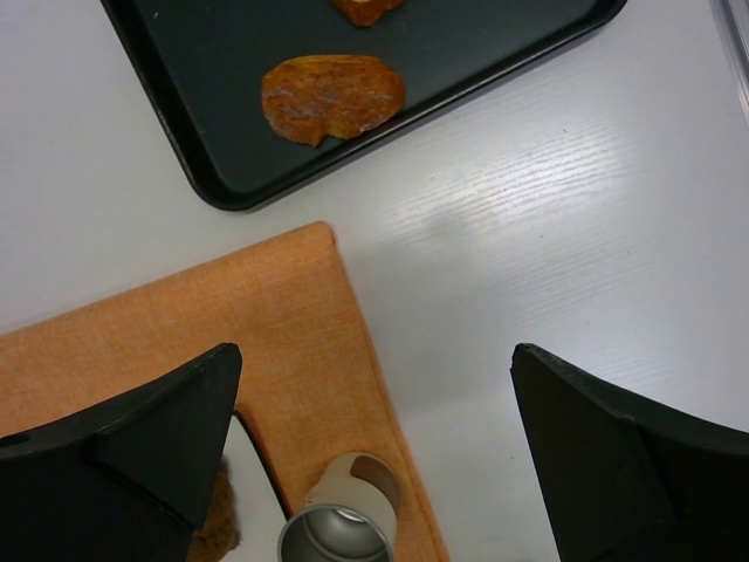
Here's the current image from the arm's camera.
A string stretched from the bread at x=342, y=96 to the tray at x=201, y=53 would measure 0.13 m.
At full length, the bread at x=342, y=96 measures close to 0.10 m.
